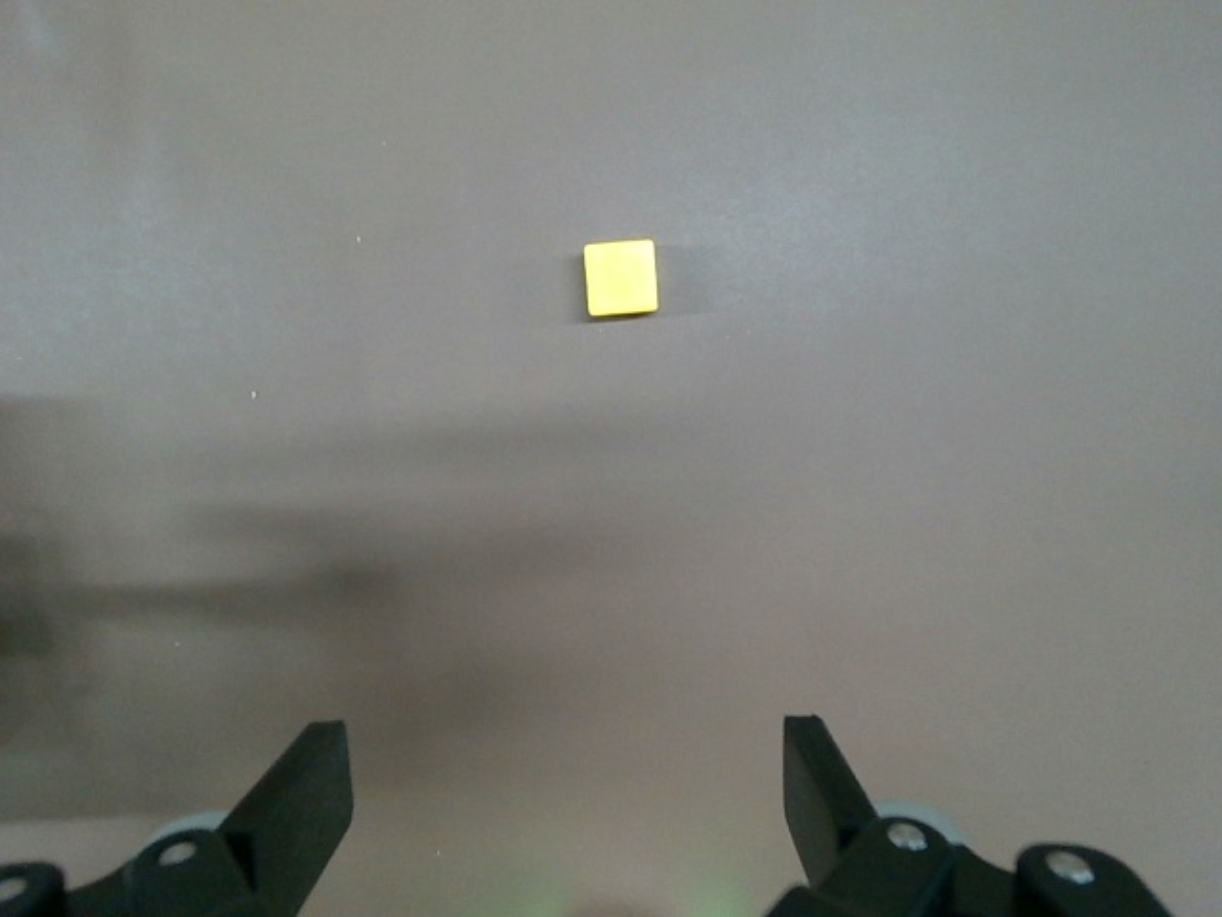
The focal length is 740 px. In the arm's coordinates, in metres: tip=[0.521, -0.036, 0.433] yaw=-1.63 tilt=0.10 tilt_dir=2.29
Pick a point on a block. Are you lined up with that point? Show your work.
Block: at (621, 281)
Going straight down, the gripper lands at: (634, 436)
Offset right in the picture ≈ -0.007 m
Offset up in the picture ≈ 0.119 m
Picture right, in the arm's axes = (cos(yaw), sin(yaw)) = (cos(-1.63), sin(-1.63)) = (-0.059, -0.998)
Picture up, in the arm's axes = (-sin(yaw), cos(yaw)) = (0.998, -0.059)
Move = offset right · picture right + offset up · picture up = -0.007 · (-0.059, -0.998) + 0.119 · (0.998, -0.059) = (0.119, 0.000) m
Goal = tip + move = (0.521, -0.036) + (0.119, 0.000) = (0.640, -0.036) m
Length of the move = √(0.119² + 0.000²) = 0.119 m
Lined up (within 0.02 m)? 0.119 ≥ 0.02, so no
